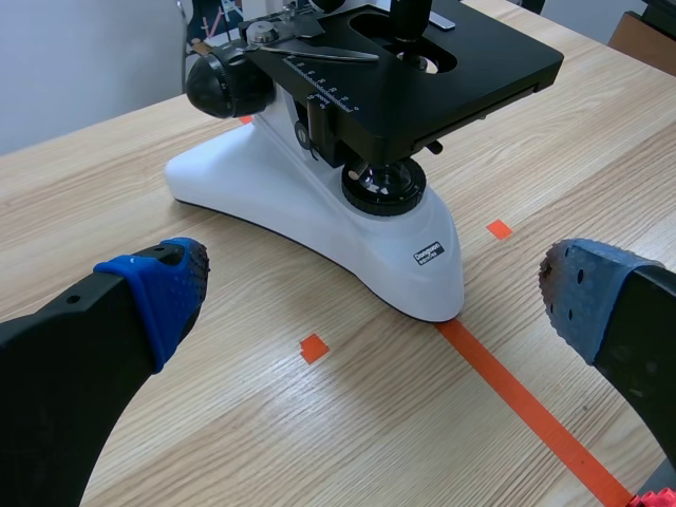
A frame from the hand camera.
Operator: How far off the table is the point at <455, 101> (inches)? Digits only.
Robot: 7.3
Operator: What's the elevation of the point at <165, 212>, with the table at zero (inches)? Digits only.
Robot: 0.0
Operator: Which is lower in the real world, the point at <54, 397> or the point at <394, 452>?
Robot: point at <394, 452>
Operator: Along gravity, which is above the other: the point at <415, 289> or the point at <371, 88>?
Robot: point at <371, 88>
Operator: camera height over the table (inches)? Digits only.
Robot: 12.0
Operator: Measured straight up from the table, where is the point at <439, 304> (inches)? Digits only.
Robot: 1.0
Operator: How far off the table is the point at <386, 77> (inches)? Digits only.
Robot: 7.3
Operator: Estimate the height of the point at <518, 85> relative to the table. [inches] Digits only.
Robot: 7.3
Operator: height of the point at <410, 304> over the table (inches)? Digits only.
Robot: 1.0
